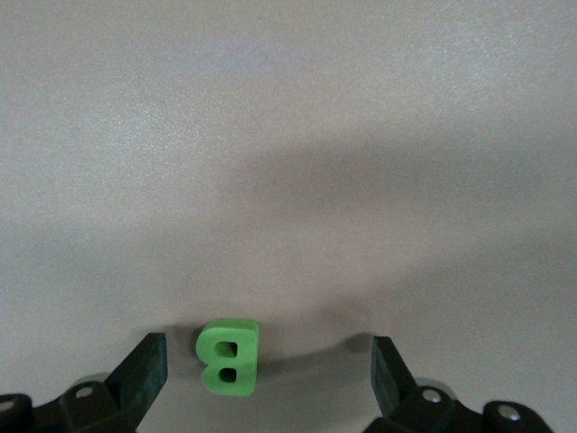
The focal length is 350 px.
Move the end effector until it points at the green letter at (227, 343) — how far in each direction, sideways and vertical? Use a full sentence. Pointing the fingers straight at the green letter at (227, 343) calls for a shift of 0.017m to the left and 0.011m up.
